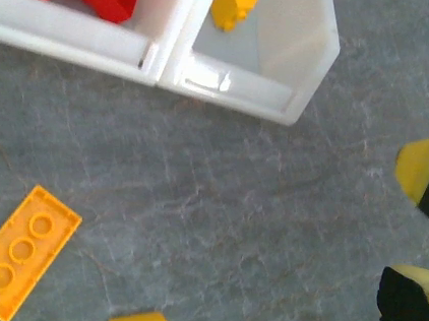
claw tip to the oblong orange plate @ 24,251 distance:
141 millimetres
